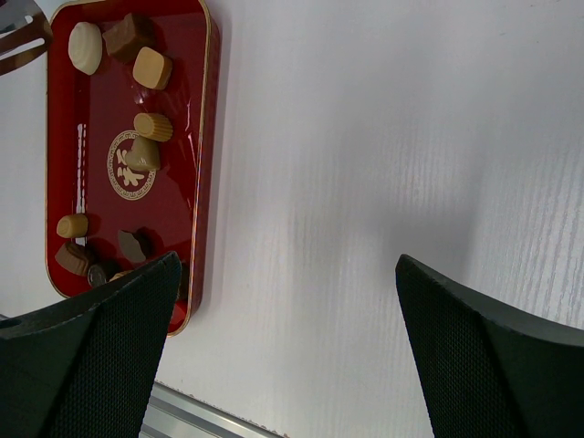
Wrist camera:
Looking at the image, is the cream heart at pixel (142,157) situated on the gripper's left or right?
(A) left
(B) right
A
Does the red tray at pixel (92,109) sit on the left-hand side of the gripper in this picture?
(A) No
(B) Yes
B
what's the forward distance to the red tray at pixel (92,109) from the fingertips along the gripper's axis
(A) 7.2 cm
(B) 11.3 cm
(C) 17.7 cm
C
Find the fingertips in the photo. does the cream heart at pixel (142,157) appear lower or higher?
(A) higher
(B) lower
A
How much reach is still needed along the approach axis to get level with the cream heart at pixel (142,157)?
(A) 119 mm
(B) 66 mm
A
